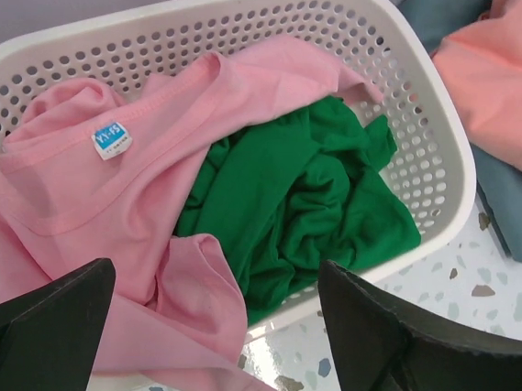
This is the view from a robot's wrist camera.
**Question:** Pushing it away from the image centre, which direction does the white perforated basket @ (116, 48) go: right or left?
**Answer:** left

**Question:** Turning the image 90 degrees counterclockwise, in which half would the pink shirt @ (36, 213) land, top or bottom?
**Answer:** bottom

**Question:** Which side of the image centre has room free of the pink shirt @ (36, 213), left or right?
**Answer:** right

